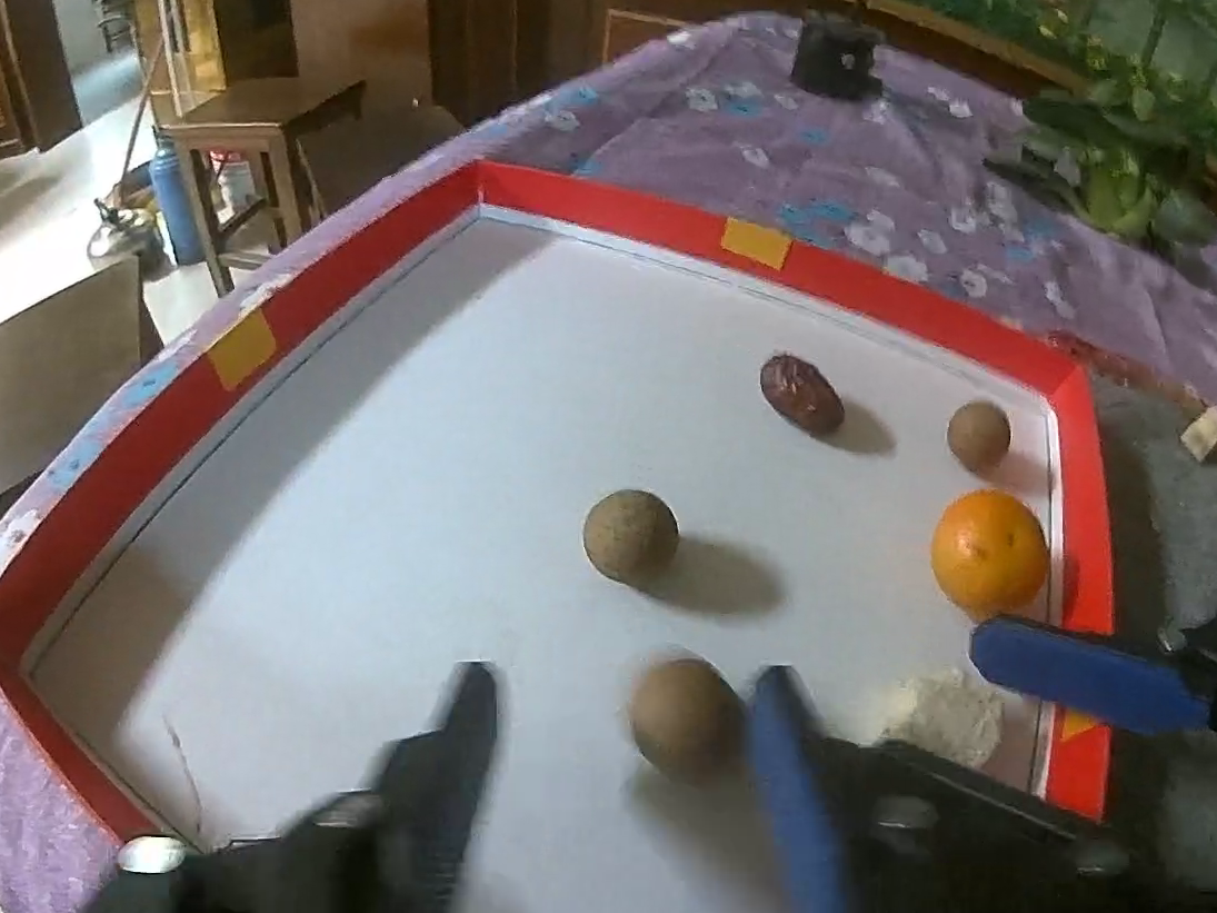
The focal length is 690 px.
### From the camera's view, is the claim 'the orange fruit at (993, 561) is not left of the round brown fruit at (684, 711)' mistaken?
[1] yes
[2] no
2

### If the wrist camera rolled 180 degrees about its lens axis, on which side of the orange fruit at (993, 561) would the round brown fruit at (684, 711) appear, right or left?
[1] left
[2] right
2

